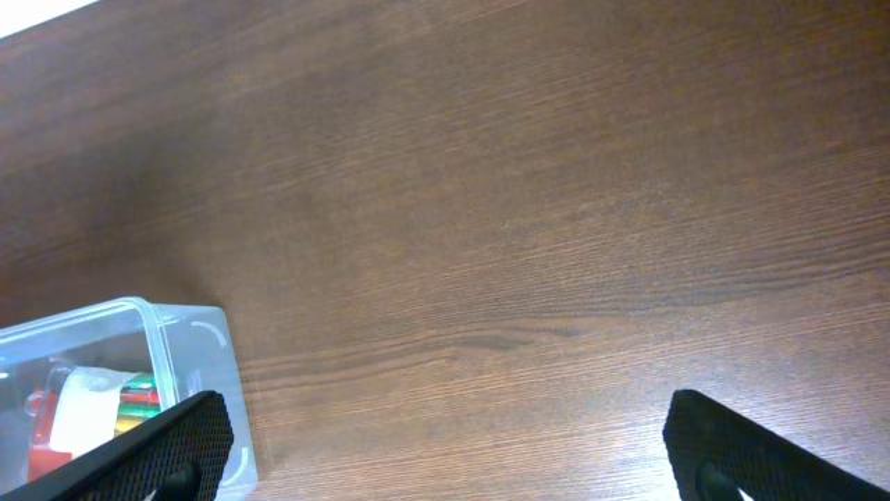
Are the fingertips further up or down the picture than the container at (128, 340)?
down
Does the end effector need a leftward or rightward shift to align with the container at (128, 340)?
left
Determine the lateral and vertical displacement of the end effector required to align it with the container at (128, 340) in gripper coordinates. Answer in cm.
left: 29.1 cm and down: 17.8 cm
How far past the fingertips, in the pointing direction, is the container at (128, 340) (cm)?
26.8 cm
